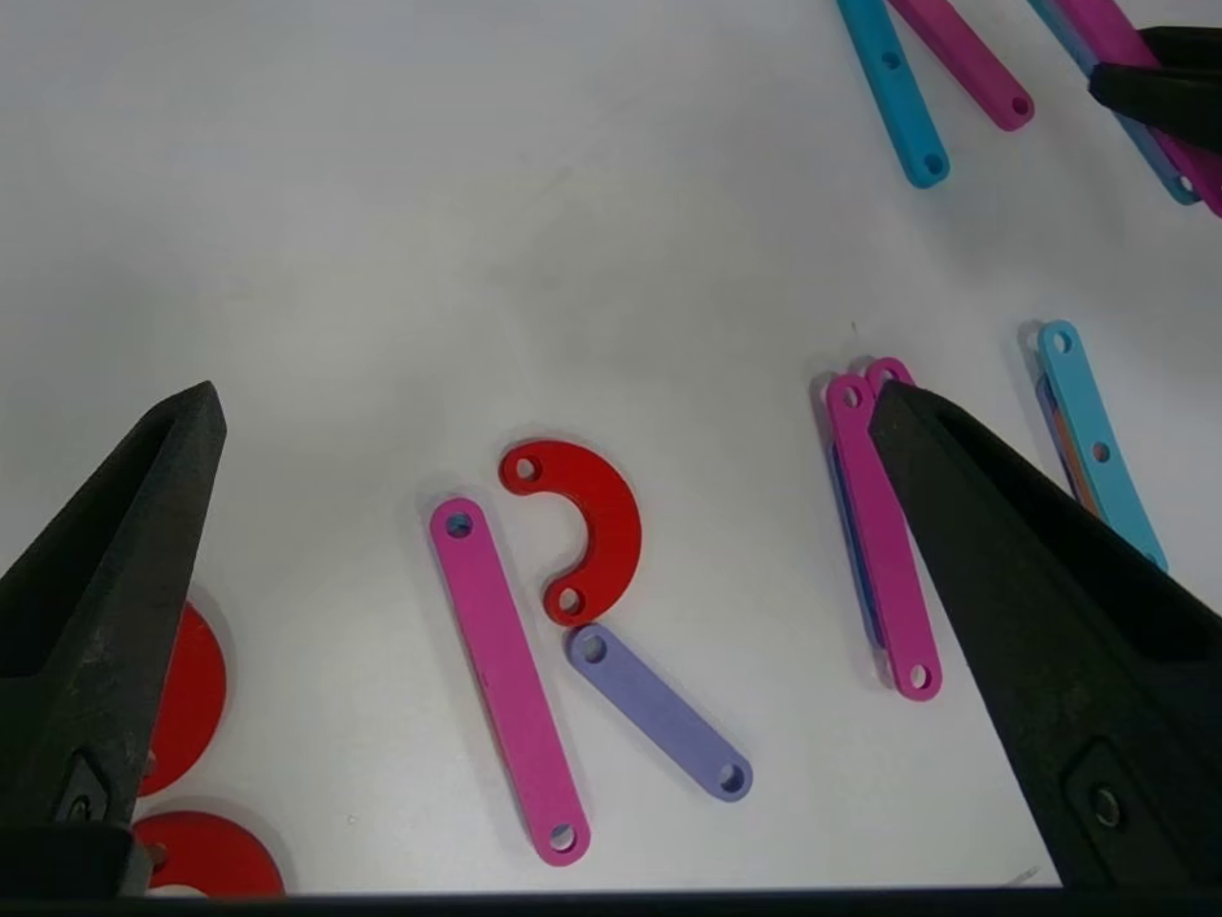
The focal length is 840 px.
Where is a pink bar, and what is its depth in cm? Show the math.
Pixel: (472, 564)
Edge pixels: (449, 500), (569, 863)
Span in pixels = √((569 - 449)² + (863 - 500)²) = 382 px
Physical span ≈ 13.2 cm
Distance from the camera = focal length · physical span / span in pixels = 840 · 13.2 / 382 = 29.0 cm
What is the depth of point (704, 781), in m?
0.305
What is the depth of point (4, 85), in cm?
29.8
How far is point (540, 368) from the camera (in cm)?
32.2
